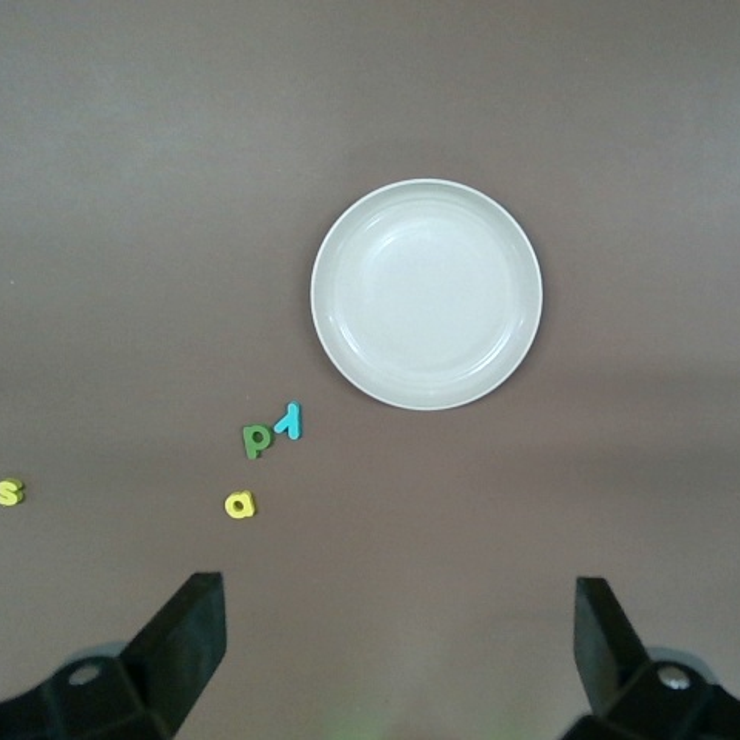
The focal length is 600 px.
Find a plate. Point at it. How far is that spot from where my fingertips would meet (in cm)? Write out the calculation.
Where the fingertips would meet: at (405, 589), depth: about 16.4 cm
Plate: at (426, 281), depth: about 52.9 cm
Forward = object depth - fingertip depth = 52.9 - 16.4 = 36.5 cm
Right of the fingertips: about -0.5 cm
Down from the fingertips: about -14.0 cm
Total distance = sqrt(forward^2 + right^2 + down^2) = sqrt(36.5^2 + (-0.5)^2 + (-14.0)^2) = 39.1 cm
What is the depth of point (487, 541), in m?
0.59
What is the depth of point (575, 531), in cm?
59.4
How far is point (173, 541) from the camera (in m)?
0.59
